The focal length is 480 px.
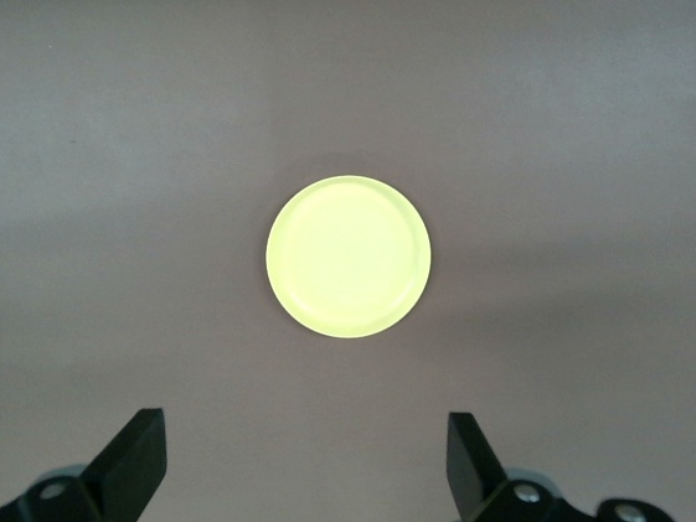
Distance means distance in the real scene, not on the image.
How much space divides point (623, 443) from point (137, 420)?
0.64 m

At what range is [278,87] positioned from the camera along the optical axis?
0.52 meters

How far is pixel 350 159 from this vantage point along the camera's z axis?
1.763 feet

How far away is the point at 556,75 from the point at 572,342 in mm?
312

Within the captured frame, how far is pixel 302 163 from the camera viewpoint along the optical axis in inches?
21.10

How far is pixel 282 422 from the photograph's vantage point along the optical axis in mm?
583

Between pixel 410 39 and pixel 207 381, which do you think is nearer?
pixel 410 39

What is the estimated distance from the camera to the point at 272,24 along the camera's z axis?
512mm

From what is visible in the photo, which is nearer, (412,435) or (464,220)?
(464,220)

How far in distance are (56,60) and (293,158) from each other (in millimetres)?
278

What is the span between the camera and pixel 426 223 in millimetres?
551

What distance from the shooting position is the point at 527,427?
593 mm

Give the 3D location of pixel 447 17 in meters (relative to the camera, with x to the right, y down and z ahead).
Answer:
(0.108, -0.266, 0.517)

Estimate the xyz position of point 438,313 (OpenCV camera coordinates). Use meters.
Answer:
(0.106, 0.061, 0.568)

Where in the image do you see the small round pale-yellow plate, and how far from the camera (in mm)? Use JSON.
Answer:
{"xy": [349, 254], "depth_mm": 548}

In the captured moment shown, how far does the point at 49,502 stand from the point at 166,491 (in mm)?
565

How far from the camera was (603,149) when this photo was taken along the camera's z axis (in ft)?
1.78
